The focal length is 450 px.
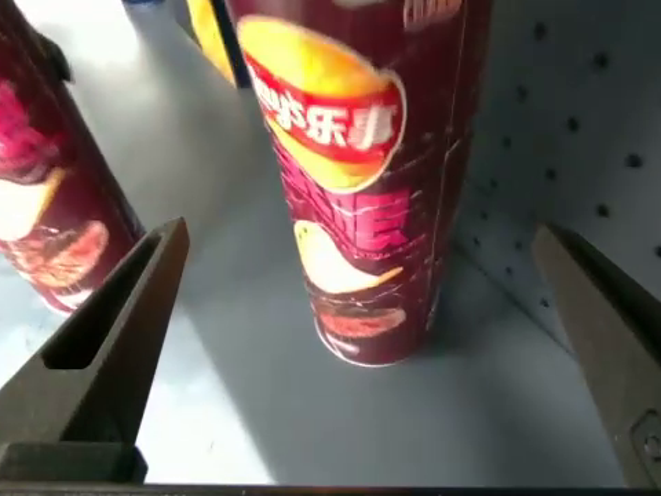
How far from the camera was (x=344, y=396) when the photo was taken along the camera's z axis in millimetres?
239

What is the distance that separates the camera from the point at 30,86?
157mm

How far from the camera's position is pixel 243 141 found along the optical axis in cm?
35.2

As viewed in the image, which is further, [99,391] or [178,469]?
[178,469]

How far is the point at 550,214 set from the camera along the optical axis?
0.637ft

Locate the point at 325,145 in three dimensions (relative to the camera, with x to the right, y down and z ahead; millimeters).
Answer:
(-1, -27, 117)

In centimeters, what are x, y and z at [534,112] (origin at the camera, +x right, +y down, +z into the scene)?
(7.9, -5.3, 17.3)

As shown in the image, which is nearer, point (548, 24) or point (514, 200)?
point (548, 24)

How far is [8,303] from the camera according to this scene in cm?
28.6

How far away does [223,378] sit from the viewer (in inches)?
9.85

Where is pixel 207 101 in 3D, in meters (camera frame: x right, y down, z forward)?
(-0.105, -0.125, 0.383)

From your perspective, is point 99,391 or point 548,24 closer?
point 99,391

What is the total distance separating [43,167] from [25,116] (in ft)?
0.073

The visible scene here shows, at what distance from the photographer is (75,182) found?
191 millimetres

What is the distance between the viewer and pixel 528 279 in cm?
23.2

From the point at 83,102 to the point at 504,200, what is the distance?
0.371 metres

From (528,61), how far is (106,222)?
19.4 centimetres

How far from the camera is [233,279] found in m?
0.284

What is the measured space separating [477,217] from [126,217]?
0.184 meters

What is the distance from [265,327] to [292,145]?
0.161 m

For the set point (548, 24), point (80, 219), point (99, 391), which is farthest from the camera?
point (80, 219)

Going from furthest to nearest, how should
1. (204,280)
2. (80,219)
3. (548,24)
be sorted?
(204,280)
(80,219)
(548,24)
